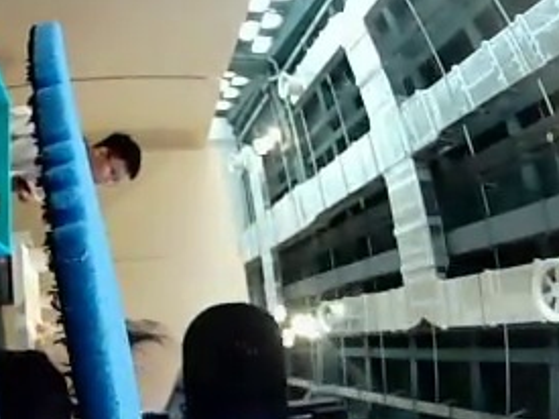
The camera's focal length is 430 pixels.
Operator: Let me know the depth of the insole seen at (84, 316).
1) 0.06 m
2) 0.09 m
Robot: 1
Operator: Farther one, point (84, 316) or point (356, 352)?
1) point (84, 316)
2) point (356, 352)
Robot: 2
Operator: How much distance lies between the insole seen at (84, 316) and point (222, 273), point to point?
1) 0.79 m
2) 1.42 m
3) 4.57 m
4) 2.55 m
Robot: 4
Operator: Please determine how far apart point (480, 285) and point (356, 352) are.
1) 11.02 m
2) 4.33 m
3) 2.72 m
4) 6.91 m
Robot: 3
Operator: How far is point (222, 273) from where the picture was taken?
1) 3.78 m
2) 2.56 m
Robot: 2
